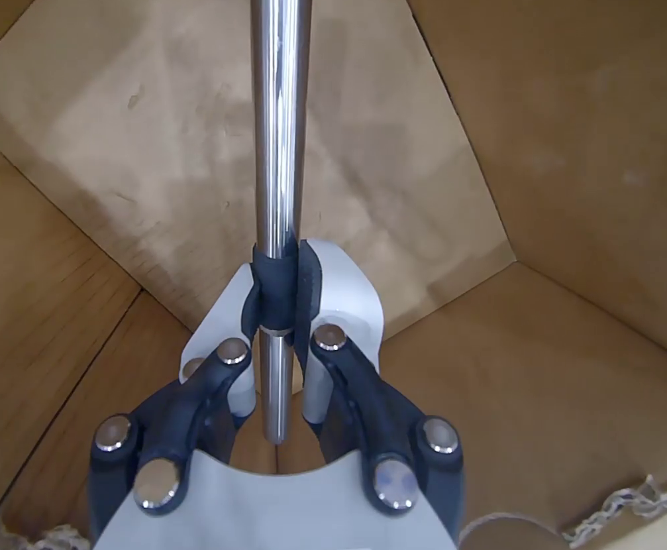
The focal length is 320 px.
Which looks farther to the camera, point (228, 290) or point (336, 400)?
point (228, 290)

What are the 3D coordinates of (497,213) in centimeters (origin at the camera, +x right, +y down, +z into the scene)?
(10.6, -4.0, 22.1)

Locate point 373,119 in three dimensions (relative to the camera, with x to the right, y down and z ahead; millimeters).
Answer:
(22, -87, 179)

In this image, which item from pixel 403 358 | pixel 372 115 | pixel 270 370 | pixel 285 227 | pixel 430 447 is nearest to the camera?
pixel 430 447

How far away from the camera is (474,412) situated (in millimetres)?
197

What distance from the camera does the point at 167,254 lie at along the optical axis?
19.0 cm

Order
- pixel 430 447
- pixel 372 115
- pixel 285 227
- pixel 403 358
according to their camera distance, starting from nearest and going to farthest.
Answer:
pixel 430 447 → pixel 285 227 → pixel 372 115 → pixel 403 358

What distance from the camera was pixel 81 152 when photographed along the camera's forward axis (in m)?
0.150

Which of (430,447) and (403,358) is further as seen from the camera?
(403,358)

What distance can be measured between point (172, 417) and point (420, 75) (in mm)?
192

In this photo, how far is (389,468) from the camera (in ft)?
0.200

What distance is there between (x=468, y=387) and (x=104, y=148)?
0.820ft

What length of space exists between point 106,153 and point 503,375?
0.257 metres

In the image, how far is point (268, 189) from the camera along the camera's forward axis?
0.307 feet

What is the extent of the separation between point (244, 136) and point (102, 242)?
107 millimetres

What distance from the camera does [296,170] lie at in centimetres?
9.3

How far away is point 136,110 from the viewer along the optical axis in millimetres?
148

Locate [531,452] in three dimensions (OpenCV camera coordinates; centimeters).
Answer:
(9.6, 8.6, 17.2)

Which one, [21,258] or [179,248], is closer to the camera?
[21,258]

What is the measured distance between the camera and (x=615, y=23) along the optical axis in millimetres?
77

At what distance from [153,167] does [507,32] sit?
174mm

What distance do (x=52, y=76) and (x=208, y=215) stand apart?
0.105m

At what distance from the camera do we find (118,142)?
0.501ft
